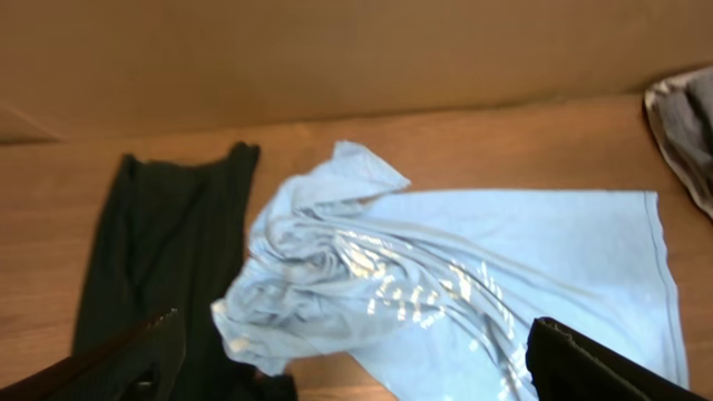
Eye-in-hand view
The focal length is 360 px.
> From the camera, how far is the fabric seen at <407, 279>? (in cm) Round it. Digits only.
49
> If you want to line up with the fabric seen at <407, 279>, is it a left or a right move?
right
